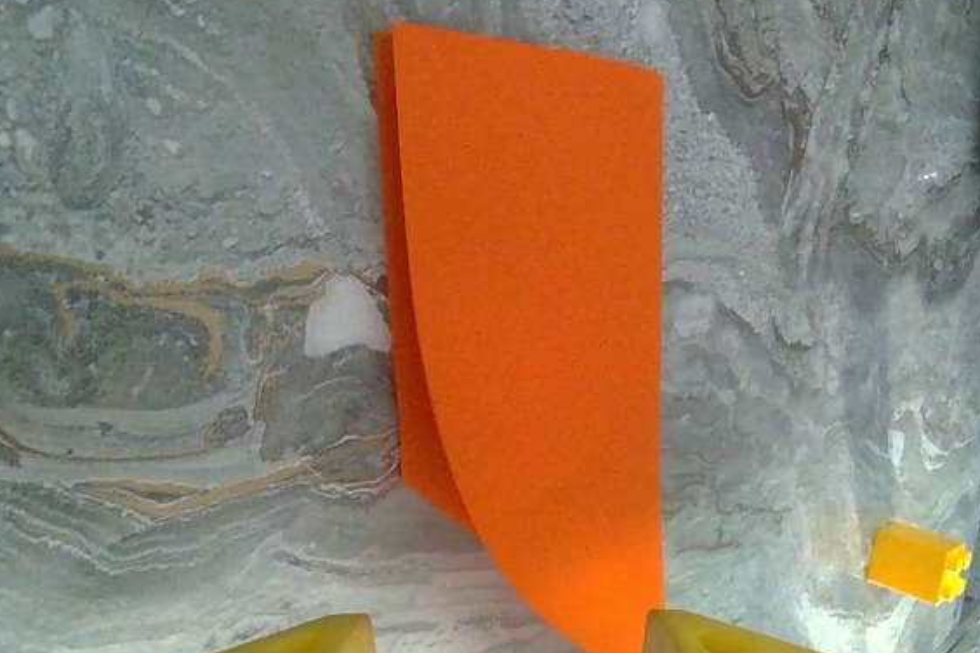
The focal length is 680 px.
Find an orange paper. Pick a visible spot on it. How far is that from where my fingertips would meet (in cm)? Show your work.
Where the fingertips would meet: pixel (506, 649), depth ≈ 9.3 cm
Orange paper: pixel (520, 150), depth ≈ 16.9 cm
Forward = object depth - fingertip depth = 16.9 - 9.3 = 7.6 cm
Right of the fingertips ≈ 0.5 cm
Down from the fingertips ≈ -9.5 cm
Total distance = √(forward² + right² + down²) = √(7.6² + 0.5² + (-9.5)²) = 12.2 cm
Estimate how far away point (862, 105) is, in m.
0.29
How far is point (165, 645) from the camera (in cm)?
13.8
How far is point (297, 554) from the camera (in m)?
0.15
